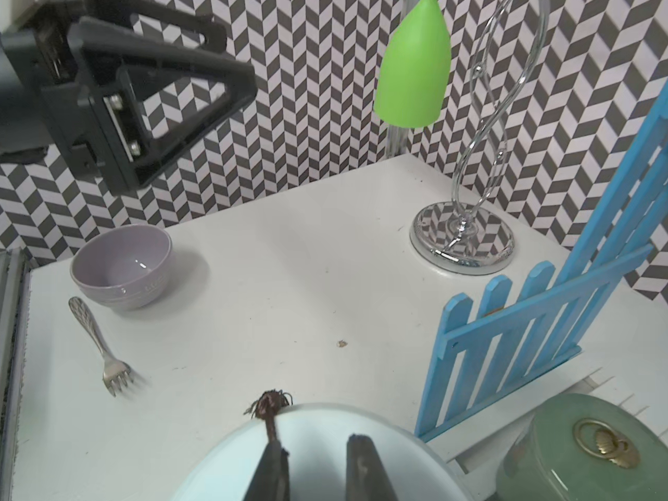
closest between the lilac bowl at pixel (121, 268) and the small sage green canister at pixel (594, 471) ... the small sage green canister
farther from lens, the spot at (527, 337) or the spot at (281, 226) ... the spot at (281, 226)
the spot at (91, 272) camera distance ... 0.405 m
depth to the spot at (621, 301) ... 0.483 m
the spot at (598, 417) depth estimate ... 0.256 m
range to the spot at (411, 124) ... 0.439 m
